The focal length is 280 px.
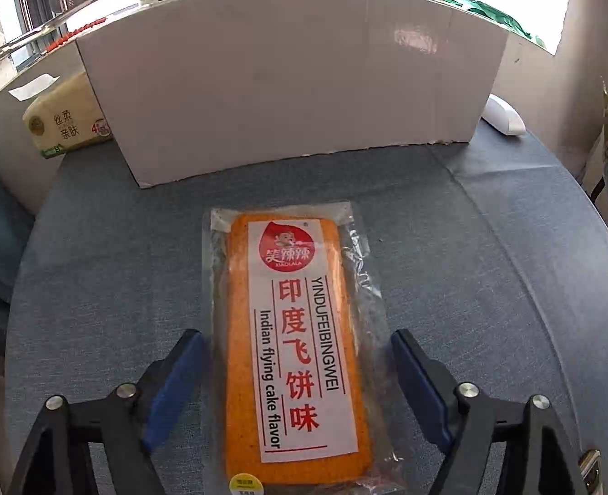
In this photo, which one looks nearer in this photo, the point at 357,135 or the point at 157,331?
the point at 157,331

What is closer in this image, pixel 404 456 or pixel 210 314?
pixel 404 456

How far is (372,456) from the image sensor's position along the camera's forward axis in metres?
0.09

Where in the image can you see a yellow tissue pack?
(63, 124)

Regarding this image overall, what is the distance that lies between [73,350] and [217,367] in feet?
0.30

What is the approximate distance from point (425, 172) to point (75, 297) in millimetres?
250

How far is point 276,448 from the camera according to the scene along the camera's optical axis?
84 mm

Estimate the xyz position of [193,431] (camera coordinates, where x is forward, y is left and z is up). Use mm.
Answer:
(94, 47, -78)

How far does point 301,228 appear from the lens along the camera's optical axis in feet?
0.46

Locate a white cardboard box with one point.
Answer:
(295, 92)

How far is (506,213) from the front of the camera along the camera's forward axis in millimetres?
169

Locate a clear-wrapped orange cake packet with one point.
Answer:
(295, 352)

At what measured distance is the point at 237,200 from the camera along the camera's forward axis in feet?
0.55

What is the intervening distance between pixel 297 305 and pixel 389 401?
5.9cm

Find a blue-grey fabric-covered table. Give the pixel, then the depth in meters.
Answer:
[509,261], 0.146 meters

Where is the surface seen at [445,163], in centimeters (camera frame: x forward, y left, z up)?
(19.5, -11.2, 6.7)

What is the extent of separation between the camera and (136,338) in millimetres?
117

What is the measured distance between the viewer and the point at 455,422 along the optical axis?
6.1cm

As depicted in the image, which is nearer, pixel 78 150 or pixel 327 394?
pixel 327 394

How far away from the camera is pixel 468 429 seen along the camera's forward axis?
54mm

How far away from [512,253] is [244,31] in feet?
0.68
